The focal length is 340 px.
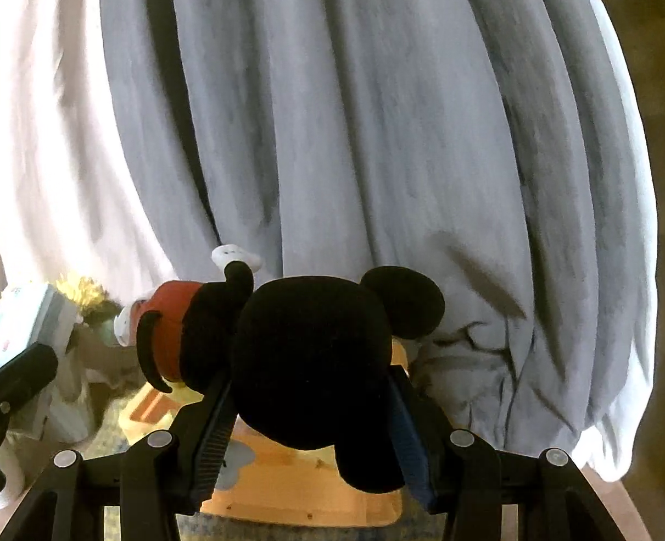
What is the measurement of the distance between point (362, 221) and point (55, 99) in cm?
51.5

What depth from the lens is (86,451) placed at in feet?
1.207

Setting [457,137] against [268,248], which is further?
[268,248]

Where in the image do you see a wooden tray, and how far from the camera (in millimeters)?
(304, 498), 290 millimeters

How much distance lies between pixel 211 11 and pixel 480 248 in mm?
427

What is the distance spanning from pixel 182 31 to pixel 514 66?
381mm

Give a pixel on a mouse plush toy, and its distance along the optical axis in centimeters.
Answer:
(304, 373), 9.8 centimeters

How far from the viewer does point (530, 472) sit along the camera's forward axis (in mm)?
62

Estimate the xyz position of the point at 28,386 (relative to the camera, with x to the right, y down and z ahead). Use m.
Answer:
(-0.128, 0.048, 0.094)

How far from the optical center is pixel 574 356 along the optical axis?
26.8cm

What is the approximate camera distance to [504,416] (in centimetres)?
39.8

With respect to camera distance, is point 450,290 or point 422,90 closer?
point 422,90

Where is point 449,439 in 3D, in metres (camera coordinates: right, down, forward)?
(0.030, 0.041, 0.073)

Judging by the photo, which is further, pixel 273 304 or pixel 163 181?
pixel 163 181

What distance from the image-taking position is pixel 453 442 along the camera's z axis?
7.2 cm

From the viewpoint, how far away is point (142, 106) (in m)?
0.351

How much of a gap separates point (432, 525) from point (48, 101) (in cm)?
78.6

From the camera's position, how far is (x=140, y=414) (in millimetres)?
295

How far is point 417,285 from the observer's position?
125 mm
